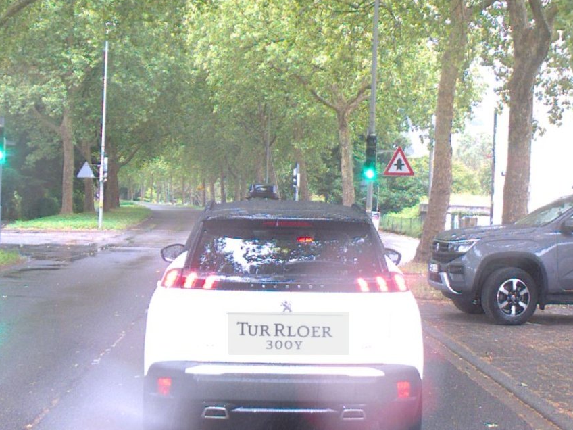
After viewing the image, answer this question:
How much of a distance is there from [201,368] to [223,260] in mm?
611

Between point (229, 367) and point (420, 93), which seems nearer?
point (229, 367)

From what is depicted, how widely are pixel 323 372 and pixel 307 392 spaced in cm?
14

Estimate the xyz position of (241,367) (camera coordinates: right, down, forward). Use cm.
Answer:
(-26, 84, 633)

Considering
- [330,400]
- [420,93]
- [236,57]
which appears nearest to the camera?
[330,400]

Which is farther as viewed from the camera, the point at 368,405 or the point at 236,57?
the point at 236,57

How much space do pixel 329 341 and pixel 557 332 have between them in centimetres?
851

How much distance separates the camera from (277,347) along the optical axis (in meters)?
6.30

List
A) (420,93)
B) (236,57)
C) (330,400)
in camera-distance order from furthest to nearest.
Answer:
(236,57)
(420,93)
(330,400)

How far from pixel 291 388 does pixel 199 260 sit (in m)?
0.88

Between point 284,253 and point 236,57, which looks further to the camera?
point 236,57

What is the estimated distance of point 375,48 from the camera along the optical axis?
113 feet

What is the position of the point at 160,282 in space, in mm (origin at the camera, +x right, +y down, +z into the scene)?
(-731, 370, 6353)

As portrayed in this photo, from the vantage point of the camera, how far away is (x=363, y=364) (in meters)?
6.36

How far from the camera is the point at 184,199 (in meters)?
6.37

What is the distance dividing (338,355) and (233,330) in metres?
0.63

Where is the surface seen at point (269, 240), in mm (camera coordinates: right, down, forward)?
(-96, 143, 6380)

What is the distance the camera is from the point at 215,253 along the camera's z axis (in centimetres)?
645

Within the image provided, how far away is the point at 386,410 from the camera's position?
20.9ft

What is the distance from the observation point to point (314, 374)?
20.4 feet

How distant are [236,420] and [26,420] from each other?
212 cm

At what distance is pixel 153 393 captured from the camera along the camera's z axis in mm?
6345

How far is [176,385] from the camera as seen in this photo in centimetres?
638
